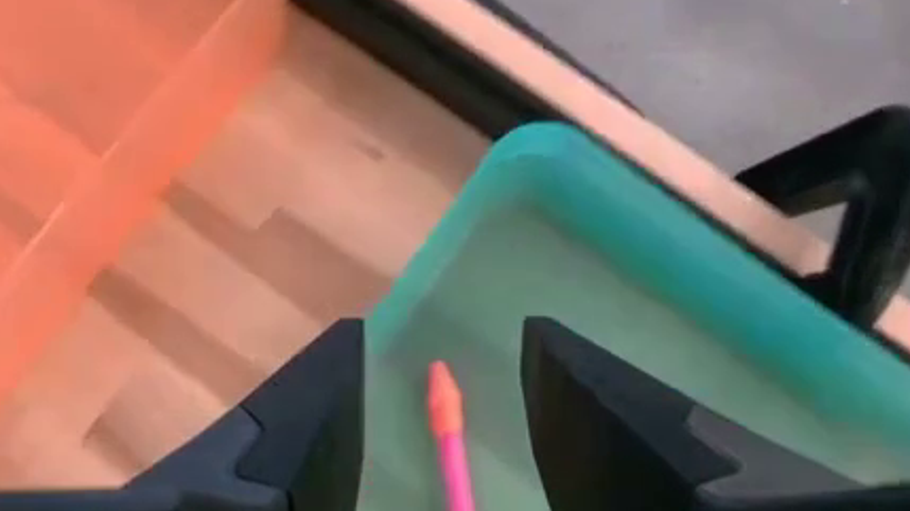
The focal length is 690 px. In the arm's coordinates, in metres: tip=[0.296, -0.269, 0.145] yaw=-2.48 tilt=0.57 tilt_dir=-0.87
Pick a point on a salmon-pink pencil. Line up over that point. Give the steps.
Salmon-pink pencil: pixel (446, 397)
Where the gripper would land: (426, 363)
Gap right in the image ≈ 0.007 m
Gap up in the image ≈ -0.012 m
Image right, in the arm's axes = (cos(yaw), sin(yaw)) = (cos(-2.48), sin(-2.48)) = (-0.789, -0.614)
Image up, in the arm's axes = (-sin(yaw), cos(yaw)) = (0.614, -0.789)
Move = gap right × image right + gap up × image up = 0.007 × (-0.789, -0.614) + (-0.012) × (0.614, -0.789) = (-0.013, 0.005) m
Goal = tip + move = (0.296, -0.269) + (-0.013, 0.005) = (0.283, -0.264) m
Distance to move = √((-0.013)² + 0.005²) = 0.014 m
Lined up to begin with (within 0.02 m)? 0.014 < 0.02, so yes
